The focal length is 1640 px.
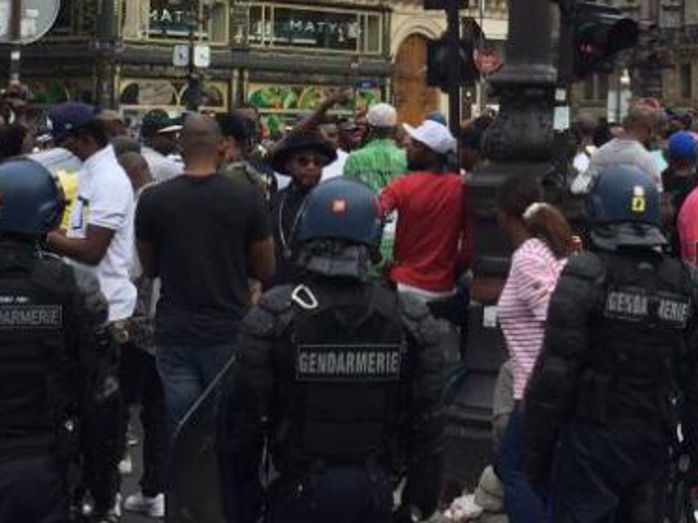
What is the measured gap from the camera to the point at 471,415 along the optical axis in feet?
25.1

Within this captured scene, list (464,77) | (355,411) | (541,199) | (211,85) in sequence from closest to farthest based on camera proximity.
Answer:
(355,411), (541,199), (464,77), (211,85)

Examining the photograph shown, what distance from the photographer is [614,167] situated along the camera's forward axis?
5.43 m

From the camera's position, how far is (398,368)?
4.95m

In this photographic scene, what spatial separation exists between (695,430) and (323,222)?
1.49m

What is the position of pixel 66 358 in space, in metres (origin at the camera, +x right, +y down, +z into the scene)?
(-0.84, 0.29, 4.97)

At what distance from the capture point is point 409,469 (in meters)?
5.08

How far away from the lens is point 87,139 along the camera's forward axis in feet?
25.9

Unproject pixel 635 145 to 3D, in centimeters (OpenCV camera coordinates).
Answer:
(153, -62, 871)

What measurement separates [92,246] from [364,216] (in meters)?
2.91

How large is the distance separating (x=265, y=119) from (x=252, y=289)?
28562 mm

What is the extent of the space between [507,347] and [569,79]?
6.84 ft

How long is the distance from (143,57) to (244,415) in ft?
100.0

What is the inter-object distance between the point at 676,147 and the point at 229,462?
5.40 m

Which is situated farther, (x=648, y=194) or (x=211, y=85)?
(x=211, y=85)

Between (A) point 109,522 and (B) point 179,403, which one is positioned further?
(B) point 179,403

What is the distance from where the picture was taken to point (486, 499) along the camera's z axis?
779 cm

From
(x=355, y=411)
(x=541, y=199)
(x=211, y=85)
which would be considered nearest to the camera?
(x=355, y=411)

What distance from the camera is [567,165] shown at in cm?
976

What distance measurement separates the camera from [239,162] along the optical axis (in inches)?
363

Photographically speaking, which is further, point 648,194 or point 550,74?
point 550,74

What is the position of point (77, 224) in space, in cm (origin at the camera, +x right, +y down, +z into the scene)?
(-128, -18, 787)

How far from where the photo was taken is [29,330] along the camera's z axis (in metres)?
4.88
